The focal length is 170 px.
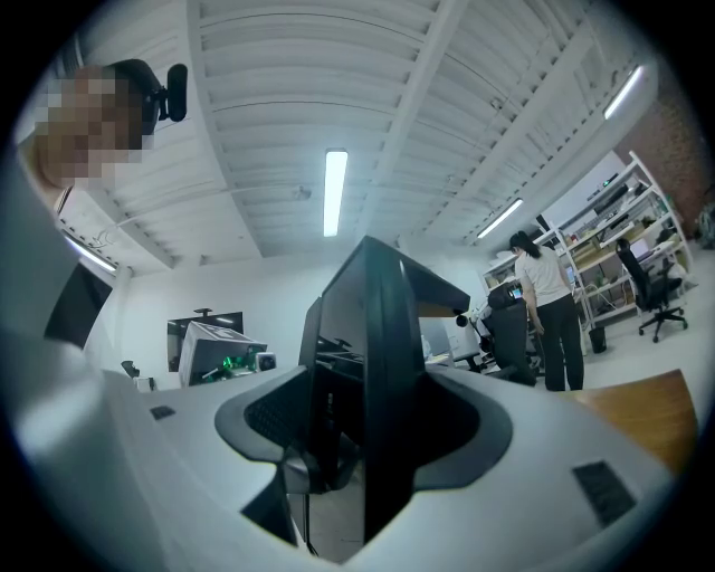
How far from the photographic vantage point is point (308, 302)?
2.580 m

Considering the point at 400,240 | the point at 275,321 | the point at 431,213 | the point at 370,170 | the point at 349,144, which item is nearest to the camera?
the point at 349,144

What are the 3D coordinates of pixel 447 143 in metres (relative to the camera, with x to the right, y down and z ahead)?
(1.066, -1.656, 1.539)

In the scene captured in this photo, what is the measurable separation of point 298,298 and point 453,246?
11.511 feet

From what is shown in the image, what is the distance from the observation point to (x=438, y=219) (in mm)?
2936

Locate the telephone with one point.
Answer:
(374, 368)

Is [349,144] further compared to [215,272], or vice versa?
[215,272]

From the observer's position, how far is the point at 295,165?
5.132 feet

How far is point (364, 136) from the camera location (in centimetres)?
140.8

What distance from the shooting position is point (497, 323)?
1.114m

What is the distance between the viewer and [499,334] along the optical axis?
3.484ft

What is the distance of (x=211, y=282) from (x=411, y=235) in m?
3.893

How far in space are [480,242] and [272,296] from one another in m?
5.001

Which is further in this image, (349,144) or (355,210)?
(355,210)

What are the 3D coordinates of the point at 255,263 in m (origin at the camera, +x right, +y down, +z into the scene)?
(-1.793, -0.321, 2.652)

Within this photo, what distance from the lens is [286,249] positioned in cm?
282.6

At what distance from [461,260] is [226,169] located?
14.359 feet

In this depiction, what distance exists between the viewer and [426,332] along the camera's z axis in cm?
212.5
